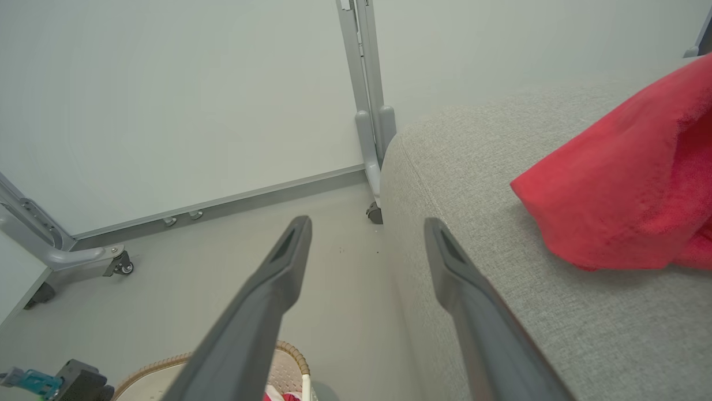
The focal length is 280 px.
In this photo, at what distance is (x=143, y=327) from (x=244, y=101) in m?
0.576

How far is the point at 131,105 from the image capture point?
652mm

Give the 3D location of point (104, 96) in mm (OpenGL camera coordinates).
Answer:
(-581, 241, -629)

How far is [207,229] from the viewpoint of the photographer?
854 millimetres

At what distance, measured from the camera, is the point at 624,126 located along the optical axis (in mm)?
148

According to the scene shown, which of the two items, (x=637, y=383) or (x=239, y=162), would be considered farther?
(x=239, y=162)

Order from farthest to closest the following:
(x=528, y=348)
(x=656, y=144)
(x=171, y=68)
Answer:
(x=171, y=68), (x=656, y=144), (x=528, y=348)

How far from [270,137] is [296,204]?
0.721ft

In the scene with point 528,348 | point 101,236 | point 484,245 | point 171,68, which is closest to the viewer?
point 528,348

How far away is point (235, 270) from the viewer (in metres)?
0.707

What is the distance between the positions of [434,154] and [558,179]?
16.6cm

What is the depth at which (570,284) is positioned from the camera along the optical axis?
173mm

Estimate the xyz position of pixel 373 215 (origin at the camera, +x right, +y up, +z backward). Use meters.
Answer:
(0.045, -0.040, -0.731)

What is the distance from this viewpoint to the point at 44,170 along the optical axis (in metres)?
0.698

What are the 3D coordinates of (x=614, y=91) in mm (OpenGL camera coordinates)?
(305, 128, -319)

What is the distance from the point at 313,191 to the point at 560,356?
2.604ft

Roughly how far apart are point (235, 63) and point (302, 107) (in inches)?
6.99

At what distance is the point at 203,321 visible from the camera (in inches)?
24.03

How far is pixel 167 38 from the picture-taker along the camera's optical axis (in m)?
0.587

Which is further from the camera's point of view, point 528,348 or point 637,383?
point 637,383

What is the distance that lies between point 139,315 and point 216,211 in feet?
1.198

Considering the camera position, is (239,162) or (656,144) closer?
(656,144)

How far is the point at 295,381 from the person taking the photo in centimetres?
41.7
